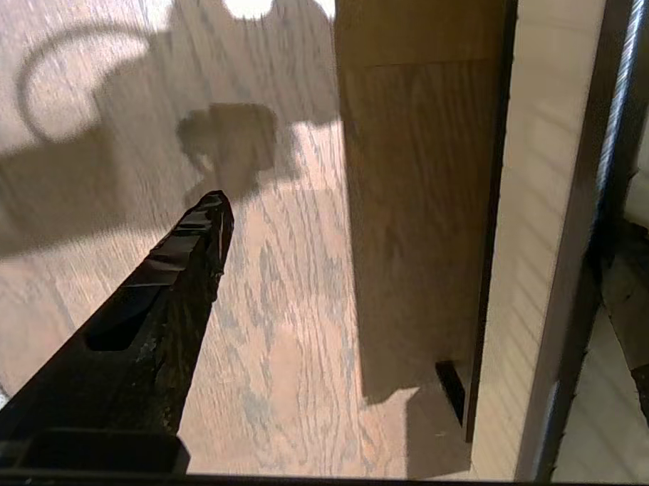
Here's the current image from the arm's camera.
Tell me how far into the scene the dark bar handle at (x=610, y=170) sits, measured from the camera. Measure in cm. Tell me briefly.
16.7 cm, roughly.
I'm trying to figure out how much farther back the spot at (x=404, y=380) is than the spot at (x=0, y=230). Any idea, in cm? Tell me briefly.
Just about 14.1 cm.
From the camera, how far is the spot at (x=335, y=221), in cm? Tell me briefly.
Roughly 42.0 cm.
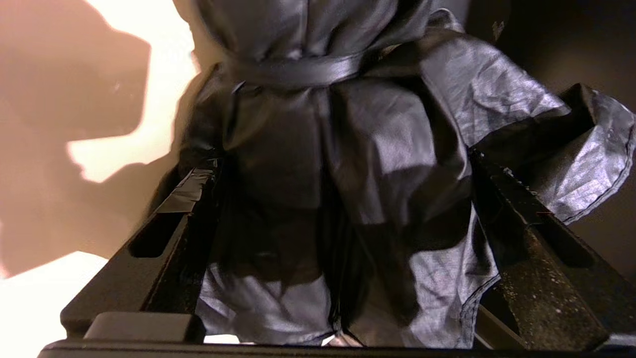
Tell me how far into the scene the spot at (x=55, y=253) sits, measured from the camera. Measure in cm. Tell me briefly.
13.0 cm, roughly.
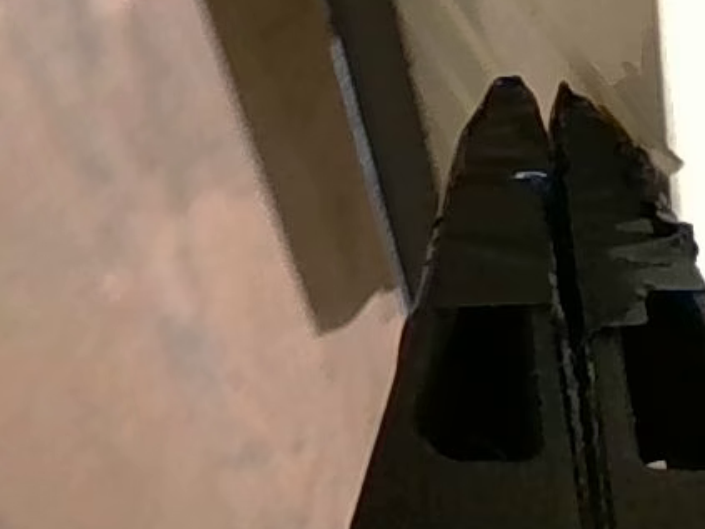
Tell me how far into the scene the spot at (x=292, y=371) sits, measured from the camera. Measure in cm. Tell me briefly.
68.3 cm, roughly.
